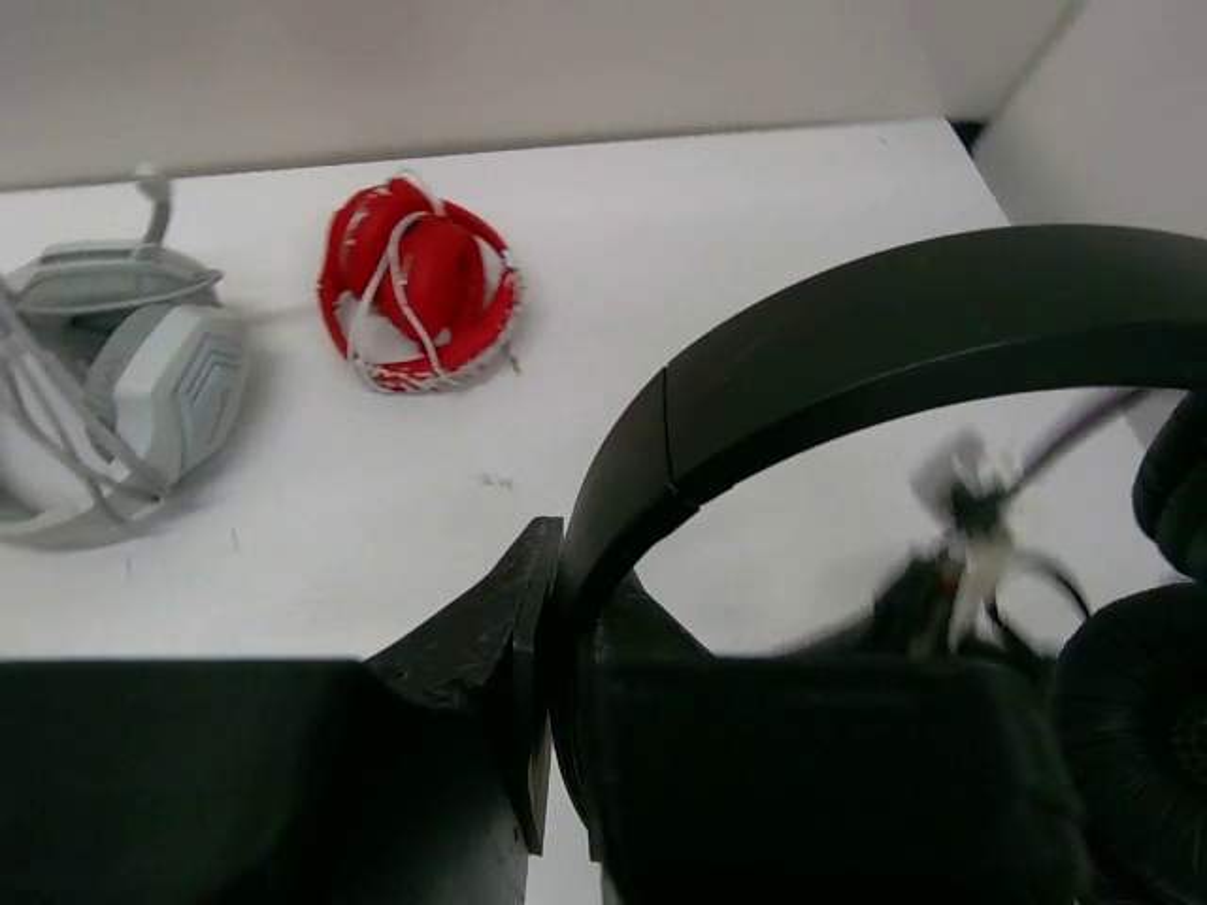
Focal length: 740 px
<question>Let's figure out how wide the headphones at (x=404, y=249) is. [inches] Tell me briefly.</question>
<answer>In reality, the headphones at (x=404, y=249) is 5.5 in wide.</answer>
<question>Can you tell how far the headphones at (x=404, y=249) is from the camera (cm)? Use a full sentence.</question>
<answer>Along the camera's viewing axis, the headphones at (x=404, y=249) is 50.9 cm out.</answer>
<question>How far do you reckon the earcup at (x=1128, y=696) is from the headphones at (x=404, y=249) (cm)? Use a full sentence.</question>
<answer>The direct distance between the earcup at (x=1128, y=696) and the headphones at (x=404, y=249) works out to 47.6 cm.</answer>
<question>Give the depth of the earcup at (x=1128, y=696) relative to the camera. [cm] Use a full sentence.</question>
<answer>The distance from the camera to the earcup at (x=1128, y=696) is 15.1 cm.</answer>
